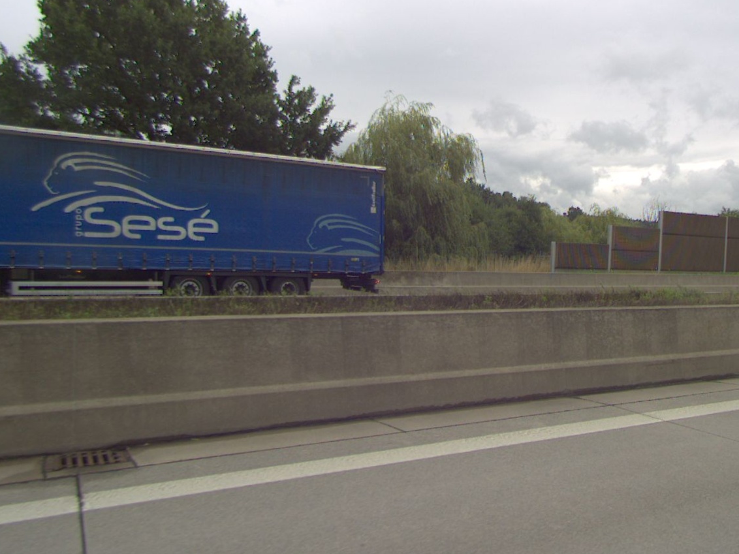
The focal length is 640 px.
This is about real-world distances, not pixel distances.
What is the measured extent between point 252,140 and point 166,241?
1378 cm

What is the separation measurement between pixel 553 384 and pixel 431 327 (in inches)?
69.3

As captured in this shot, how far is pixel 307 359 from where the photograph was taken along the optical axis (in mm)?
6179

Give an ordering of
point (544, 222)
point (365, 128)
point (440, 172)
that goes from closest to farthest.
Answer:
point (365, 128), point (440, 172), point (544, 222)

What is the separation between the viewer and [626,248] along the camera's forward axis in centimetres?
3470

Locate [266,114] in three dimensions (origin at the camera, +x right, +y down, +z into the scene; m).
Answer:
(-4.65, -7.22, 30.17)

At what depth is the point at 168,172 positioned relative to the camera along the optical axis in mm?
16931

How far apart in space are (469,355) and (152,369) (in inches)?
125

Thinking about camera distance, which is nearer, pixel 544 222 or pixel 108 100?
pixel 108 100

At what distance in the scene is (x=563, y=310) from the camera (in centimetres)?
755

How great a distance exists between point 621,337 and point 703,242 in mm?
34290

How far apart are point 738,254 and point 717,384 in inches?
1467

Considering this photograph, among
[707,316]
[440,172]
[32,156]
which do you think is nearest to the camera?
[707,316]

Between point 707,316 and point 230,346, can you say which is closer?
point 230,346

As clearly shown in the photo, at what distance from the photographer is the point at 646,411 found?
614 centimetres

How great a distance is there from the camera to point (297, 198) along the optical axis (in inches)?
721

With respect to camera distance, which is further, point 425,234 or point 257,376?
point 425,234

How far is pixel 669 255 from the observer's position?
36239 millimetres

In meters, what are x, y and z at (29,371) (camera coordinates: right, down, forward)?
(-2.58, 0.69, 5.26)

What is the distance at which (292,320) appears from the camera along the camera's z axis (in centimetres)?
614

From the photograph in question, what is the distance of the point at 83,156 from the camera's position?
1612 cm

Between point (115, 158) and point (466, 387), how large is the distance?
1256 centimetres

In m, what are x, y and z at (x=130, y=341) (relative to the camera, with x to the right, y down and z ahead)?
(-1.94, 0.51, 5.56)
